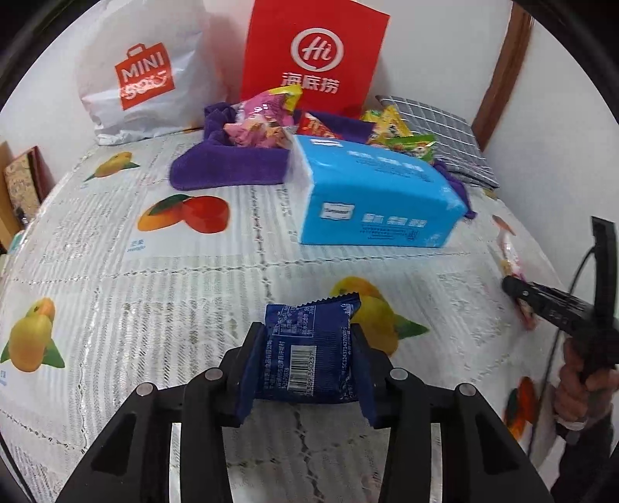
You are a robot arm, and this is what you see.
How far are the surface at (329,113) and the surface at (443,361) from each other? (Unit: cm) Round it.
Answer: 41
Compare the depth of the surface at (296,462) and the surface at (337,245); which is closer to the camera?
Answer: surface at (296,462)
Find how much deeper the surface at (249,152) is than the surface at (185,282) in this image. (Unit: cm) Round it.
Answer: 6
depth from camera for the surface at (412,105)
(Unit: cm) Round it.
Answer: 42
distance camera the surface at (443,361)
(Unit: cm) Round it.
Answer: 13
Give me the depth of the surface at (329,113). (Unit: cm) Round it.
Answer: 36
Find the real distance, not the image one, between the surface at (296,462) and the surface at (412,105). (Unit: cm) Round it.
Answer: 63
